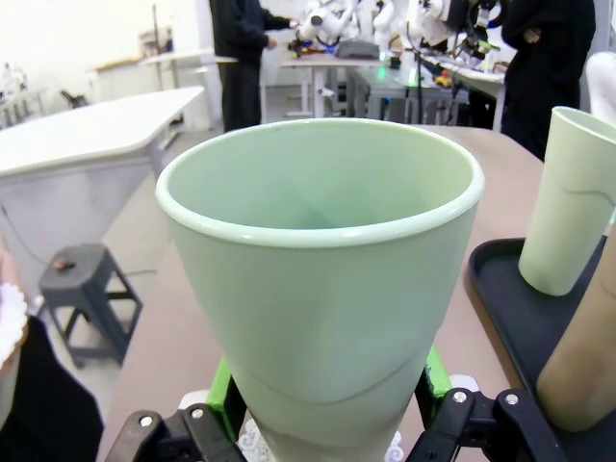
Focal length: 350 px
### How far are the white coaster at 252,441 and the spot at 72,74 from each other?
about 498.1 centimetres

### Between the spot at 195,246 and the spot at 580,224, which is nearer the lens?
the spot at 195,246

### Out of the white coaster at 252,441 and the spot at 72,74, which is closer in?
the white coaster at 252,441

### Depth reading at the spot at 188,26?
about 275.4 centimetres

